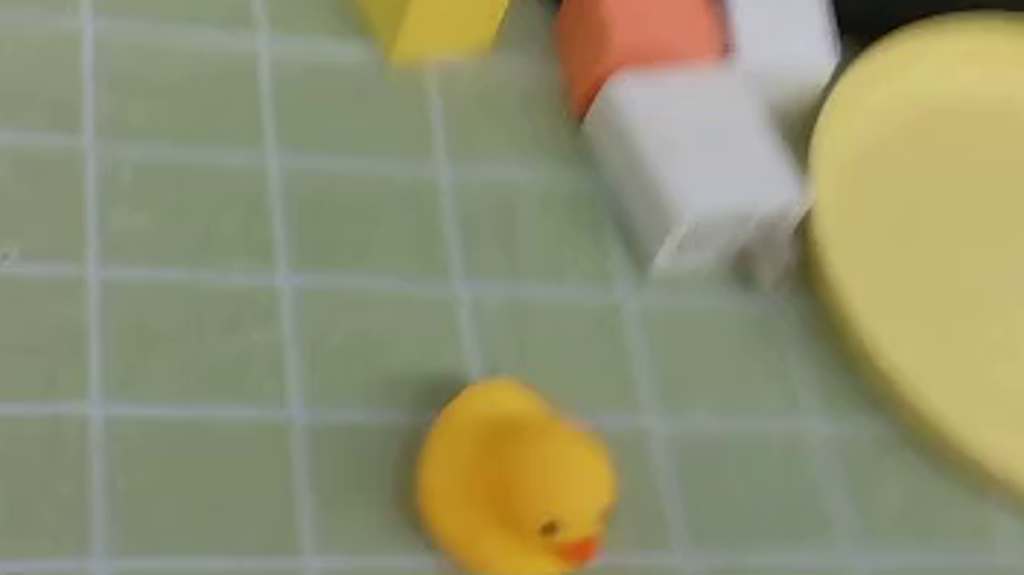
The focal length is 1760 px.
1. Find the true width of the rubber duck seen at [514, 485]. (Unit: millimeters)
53 millimeters
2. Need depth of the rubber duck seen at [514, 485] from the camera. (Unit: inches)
16.7 inches
